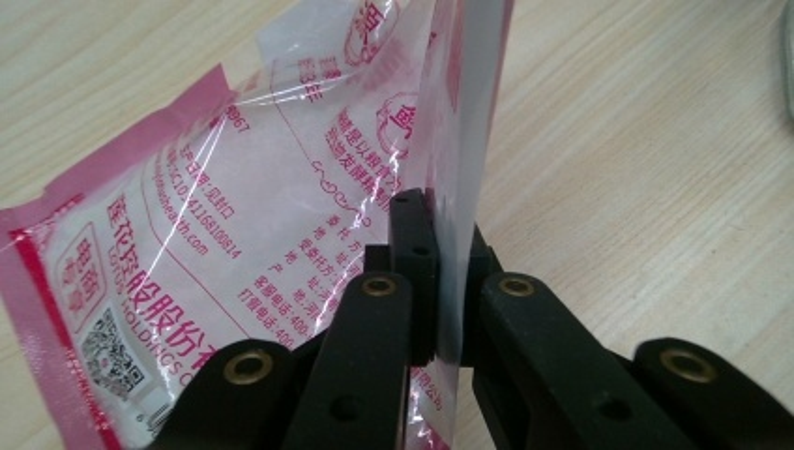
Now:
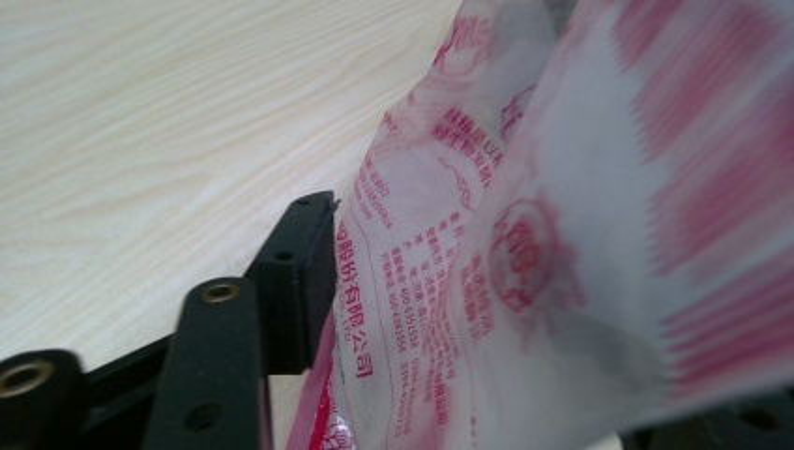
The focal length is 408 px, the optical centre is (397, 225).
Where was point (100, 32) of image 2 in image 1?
out of view
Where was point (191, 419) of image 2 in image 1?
on the gripper
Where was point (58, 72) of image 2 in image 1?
out of view
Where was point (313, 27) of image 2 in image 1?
out of view
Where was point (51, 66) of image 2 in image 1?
out of view
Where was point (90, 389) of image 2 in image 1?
on the gripper
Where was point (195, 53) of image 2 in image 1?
out of view
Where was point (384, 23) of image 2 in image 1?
out of view
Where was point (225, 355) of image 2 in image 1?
on the gripper
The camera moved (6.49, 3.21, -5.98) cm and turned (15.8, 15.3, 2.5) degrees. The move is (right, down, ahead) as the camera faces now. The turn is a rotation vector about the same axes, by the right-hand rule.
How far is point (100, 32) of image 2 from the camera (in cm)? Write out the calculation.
Same point in image 1: out of view, so can't triangulate
Depth by eye ≈ 25.6 cm
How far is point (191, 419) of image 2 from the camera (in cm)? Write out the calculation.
Same point in image 1: it moves with the camera, so can't triangulate
Depth by eye ≈ 4.9 cm
